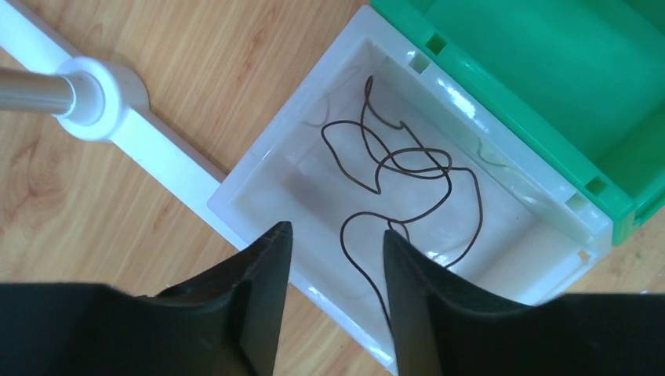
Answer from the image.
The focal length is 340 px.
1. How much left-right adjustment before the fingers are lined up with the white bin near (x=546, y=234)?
0.124 m right
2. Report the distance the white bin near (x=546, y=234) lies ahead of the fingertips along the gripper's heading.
~0.030 m
